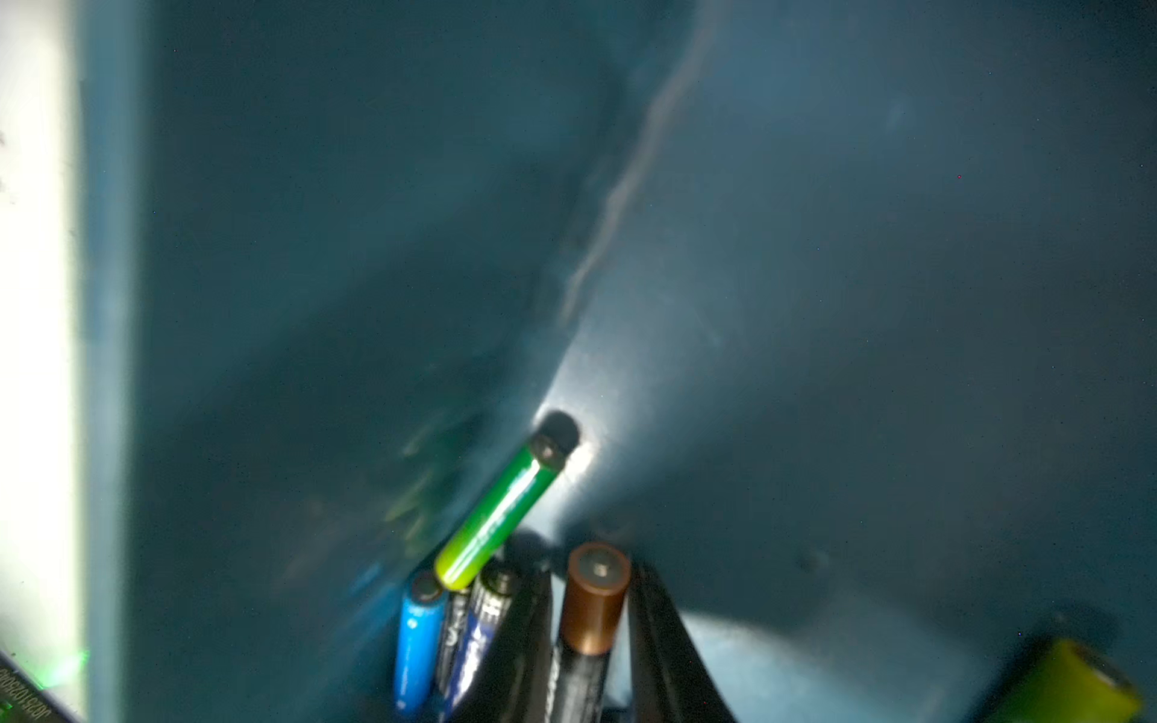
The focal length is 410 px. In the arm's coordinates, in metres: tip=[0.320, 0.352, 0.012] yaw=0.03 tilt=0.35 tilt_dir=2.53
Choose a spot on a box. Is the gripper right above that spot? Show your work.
Box: pixel (876, 251)
Where the gripper would land: (580, 592)
Offset right in the image ≈ 0.049 m
Offset up in the image ≈ 0.072 m
Image right, in the arm's axes = (cos(yaw), sin(yaw)) = (cos(0.03), sin(0.03)) = (1.000, 0.030)
Image up, in the arm's axes = (-sin(yaw), cos(yaw)) = (-0.030, 1.000)
Move = offset right × image right + offset up × image up = 0.049 × (1.000, 0.030) + 0.072 × (-0.030, 1.000) = (0.047, 0.073) m
Goal = tip + move = (0.320, 0.352) + (0.047, 0.073) = (0.367, 0.425) m
Distance to move = √(0.047² + 0.073²) = 0.087 m
Lined up (within 0.02 m)? 0.087 ≥ 0.02, so no
